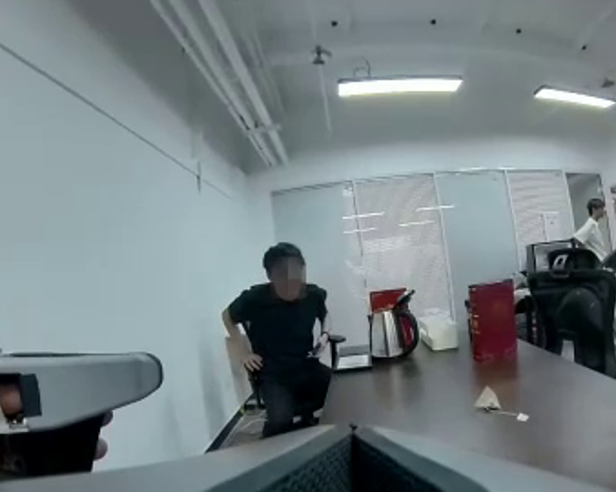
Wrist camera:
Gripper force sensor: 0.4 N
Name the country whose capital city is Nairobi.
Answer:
Nairobi is the capital of Kenya.
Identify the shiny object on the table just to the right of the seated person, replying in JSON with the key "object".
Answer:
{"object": "electric kettle"}
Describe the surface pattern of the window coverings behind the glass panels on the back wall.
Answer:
Thin horizontal slats
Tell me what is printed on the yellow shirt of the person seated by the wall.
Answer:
The shirt is black, not yellow.
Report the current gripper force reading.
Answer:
The gripper force sensor reads 0.4 N.
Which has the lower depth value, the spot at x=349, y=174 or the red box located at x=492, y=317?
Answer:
The red box located at x=492, y=317.
